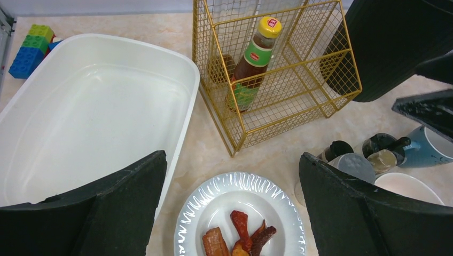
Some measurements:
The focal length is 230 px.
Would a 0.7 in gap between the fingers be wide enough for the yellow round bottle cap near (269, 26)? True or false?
false
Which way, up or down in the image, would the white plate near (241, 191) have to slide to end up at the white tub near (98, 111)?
up
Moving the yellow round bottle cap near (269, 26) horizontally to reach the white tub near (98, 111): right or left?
left
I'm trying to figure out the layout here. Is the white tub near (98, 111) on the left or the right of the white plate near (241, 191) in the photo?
left
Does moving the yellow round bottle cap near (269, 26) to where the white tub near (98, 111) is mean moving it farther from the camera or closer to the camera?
farther
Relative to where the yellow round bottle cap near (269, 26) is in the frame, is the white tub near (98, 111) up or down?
down
